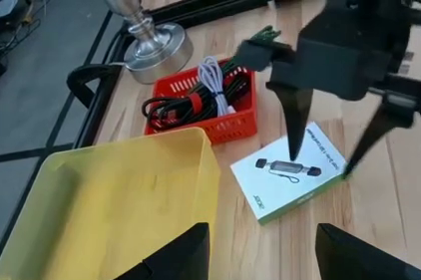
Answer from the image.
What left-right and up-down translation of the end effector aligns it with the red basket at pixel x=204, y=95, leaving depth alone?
0.055 m left; 0.017 m up
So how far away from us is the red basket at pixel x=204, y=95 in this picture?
about 0.444 m
